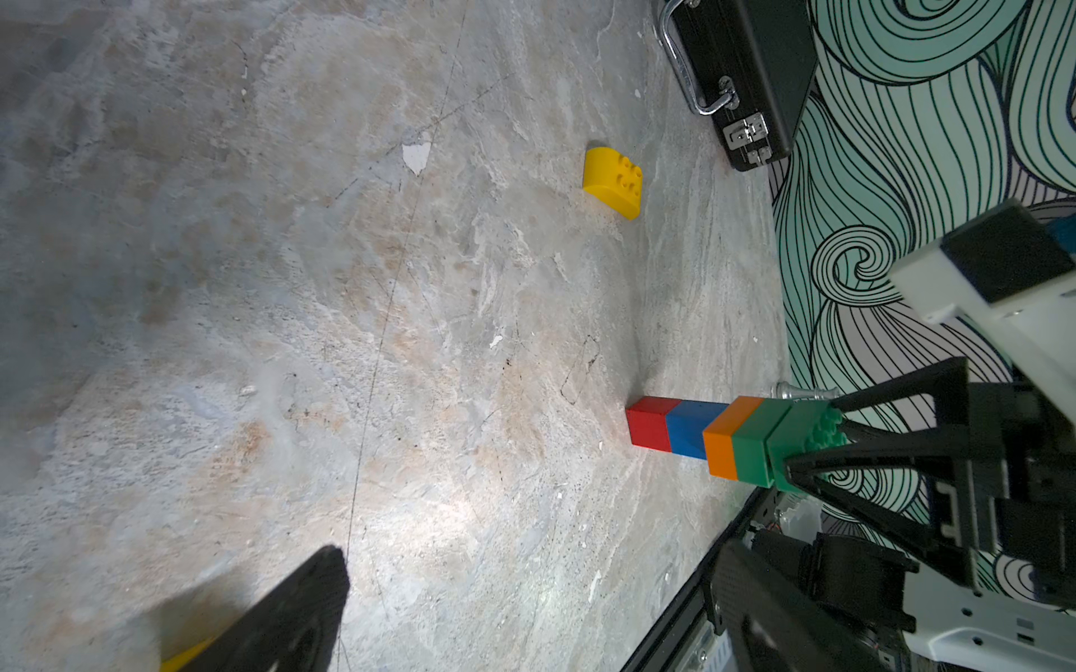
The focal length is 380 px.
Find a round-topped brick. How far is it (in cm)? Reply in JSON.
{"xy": [612, 183], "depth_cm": 30.2}
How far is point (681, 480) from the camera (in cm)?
39.1
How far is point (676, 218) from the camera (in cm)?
39.8
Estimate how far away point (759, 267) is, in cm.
53.7
